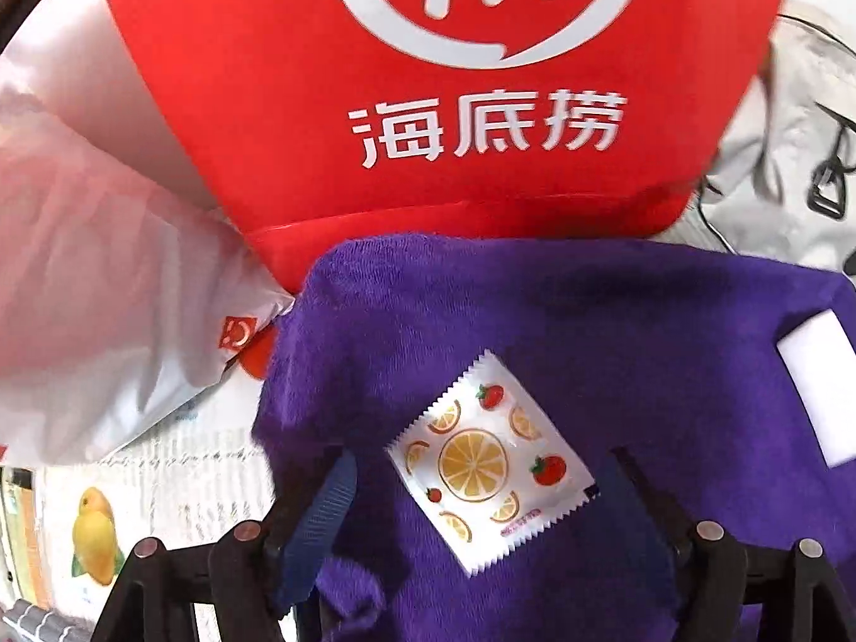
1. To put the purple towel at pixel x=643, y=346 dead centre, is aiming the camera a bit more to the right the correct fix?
Yes.
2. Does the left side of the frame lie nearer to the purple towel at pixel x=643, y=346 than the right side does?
No.
